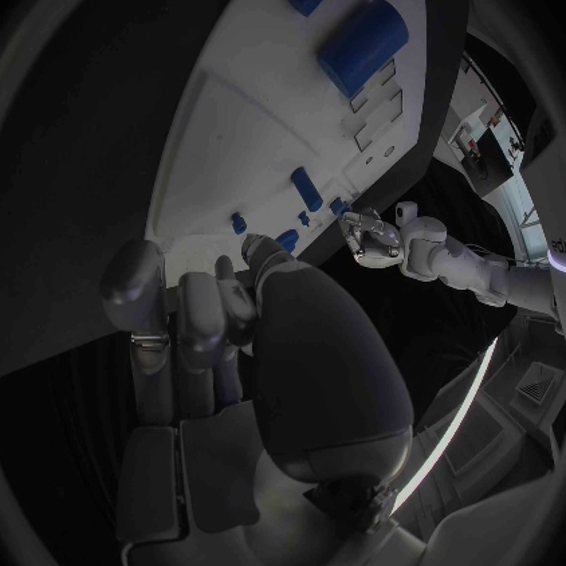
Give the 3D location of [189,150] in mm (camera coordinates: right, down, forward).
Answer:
(-57, -67, 91)

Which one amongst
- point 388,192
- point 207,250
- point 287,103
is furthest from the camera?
point 388,192

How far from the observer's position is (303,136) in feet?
0.502

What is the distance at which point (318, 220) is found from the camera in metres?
0.359

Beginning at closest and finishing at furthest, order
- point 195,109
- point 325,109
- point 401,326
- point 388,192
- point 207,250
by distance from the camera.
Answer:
1. point 195,109
2. point 325,109
3. point 207,250
4. point 388,192
5. point 401,326

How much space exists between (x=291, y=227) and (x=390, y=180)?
320 mm

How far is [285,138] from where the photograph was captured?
0.130m

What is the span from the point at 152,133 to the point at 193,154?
0.033 meters

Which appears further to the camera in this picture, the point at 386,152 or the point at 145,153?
the point at 386,152

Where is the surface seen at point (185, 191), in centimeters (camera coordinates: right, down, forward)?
(-7.0, -5.4, 11.3)

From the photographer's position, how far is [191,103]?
0.247ft

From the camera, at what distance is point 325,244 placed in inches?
23.47

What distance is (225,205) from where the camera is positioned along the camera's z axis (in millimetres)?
154

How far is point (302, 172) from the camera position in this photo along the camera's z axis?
0.556 feet

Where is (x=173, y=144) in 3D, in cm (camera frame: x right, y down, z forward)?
(-7.0, -7.4, 9.1)

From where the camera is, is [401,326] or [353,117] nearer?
[353,117]

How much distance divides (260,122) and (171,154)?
0.063m

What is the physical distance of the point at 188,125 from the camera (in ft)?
0.257

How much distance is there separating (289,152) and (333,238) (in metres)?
0.468

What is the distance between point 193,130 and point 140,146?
4.1 cm

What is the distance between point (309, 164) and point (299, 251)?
301 millimetres

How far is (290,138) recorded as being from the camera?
0.438 ft
